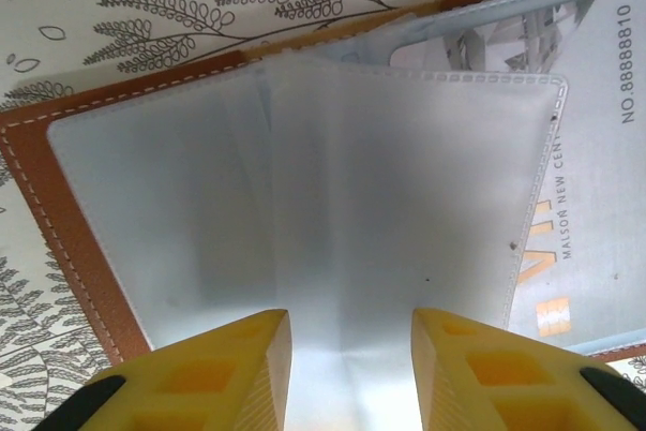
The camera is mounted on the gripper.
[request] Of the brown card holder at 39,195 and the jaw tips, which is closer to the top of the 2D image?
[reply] The brown card holder at 39,195 is nearer the top of the 2D image than the jaw tips.
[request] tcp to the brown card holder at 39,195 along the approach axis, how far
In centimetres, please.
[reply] Something like 2.2 centimetres.
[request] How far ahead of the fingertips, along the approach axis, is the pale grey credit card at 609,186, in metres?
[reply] Approx. 0.021 metres.
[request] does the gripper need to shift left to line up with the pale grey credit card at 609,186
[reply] no
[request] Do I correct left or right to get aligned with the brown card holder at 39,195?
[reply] left
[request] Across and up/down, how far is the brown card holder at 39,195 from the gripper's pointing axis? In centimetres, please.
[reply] In the tool frame, pointing the fingers straight at the brown card holder at 39,195 calls for a shift of 7.9 centimetres to the left and 2.1 centimetres up.
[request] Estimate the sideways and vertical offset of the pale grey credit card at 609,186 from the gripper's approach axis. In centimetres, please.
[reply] You'd move 6.3 centimetres to the right and 2.5 centimetres up.
